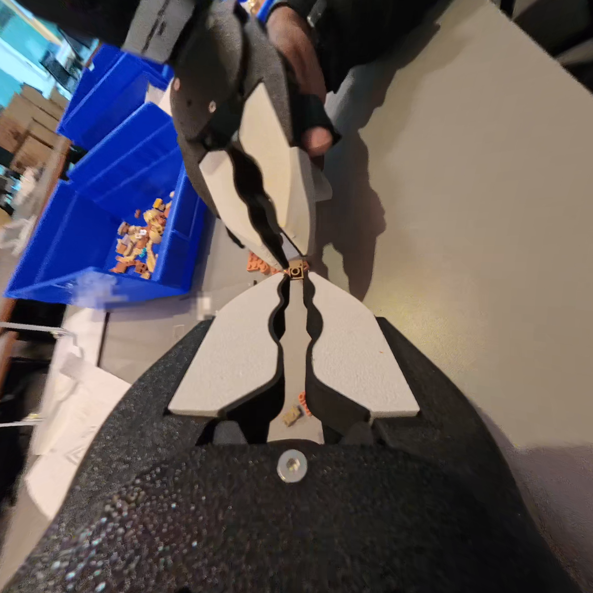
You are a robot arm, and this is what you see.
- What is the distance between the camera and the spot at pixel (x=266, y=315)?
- 9.5 cm.
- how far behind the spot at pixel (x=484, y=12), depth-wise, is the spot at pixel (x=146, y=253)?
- 18.2 cm.
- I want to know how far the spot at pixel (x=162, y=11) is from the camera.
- 13.0 cm.
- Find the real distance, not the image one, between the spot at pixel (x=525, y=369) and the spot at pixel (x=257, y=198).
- 18.3 cm.
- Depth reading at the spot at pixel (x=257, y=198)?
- 16.4 cm.
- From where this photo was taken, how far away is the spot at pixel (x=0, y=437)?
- 127.5 cm.
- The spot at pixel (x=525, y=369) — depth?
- 13.1 cm.
